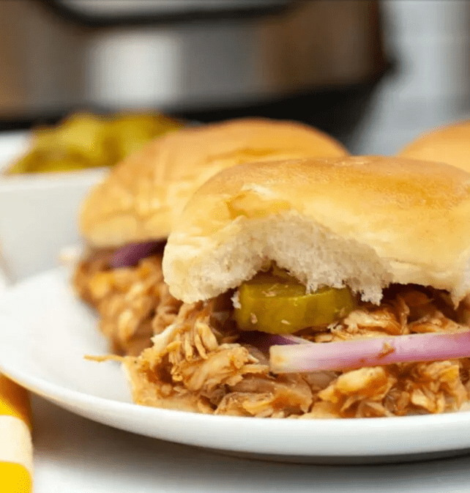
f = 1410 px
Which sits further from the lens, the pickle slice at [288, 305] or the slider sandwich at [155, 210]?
slider sandwich

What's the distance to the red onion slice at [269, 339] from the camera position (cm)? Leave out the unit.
30.6

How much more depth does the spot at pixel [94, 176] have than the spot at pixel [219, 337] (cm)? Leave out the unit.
17.0

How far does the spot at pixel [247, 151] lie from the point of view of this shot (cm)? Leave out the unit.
41.9

